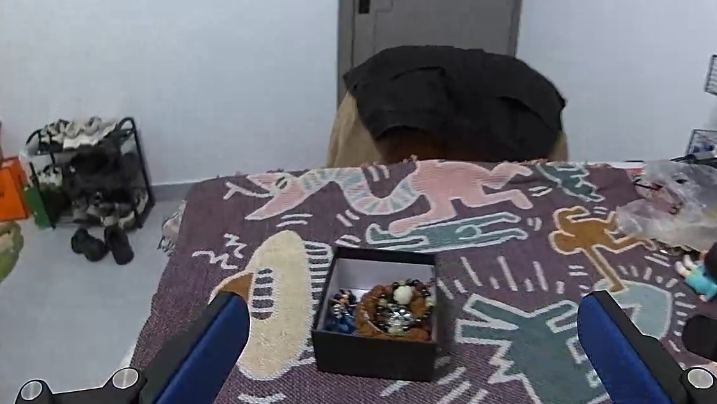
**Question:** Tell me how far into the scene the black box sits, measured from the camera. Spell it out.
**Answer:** Four hundred four millimetres.

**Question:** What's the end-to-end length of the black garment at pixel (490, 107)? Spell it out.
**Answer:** Four hundred eighty-two millimetres.

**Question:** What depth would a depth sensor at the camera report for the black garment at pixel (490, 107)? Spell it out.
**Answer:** Eight hundred sixteen millimetres.

